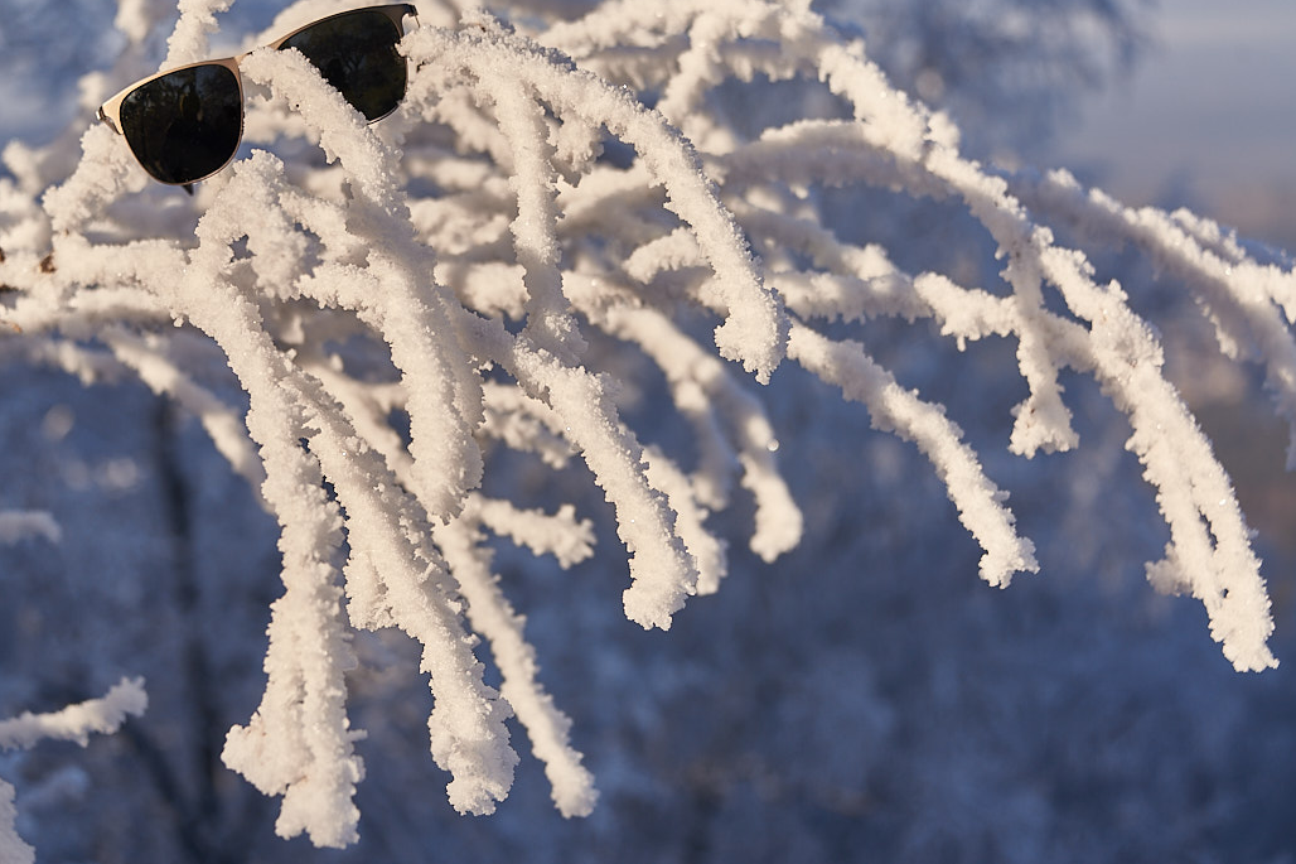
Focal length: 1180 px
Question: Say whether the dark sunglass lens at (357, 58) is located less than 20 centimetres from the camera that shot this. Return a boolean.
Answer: False

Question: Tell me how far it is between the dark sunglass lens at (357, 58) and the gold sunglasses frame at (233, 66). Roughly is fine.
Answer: 5 centimetres.

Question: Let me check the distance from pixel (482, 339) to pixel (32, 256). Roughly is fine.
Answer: 26 centimetres.

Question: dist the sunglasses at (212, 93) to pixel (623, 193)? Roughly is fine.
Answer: 20 centimetres.

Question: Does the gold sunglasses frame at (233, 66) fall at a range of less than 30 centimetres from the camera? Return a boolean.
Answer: False

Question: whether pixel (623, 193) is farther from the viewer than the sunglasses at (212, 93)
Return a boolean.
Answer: True

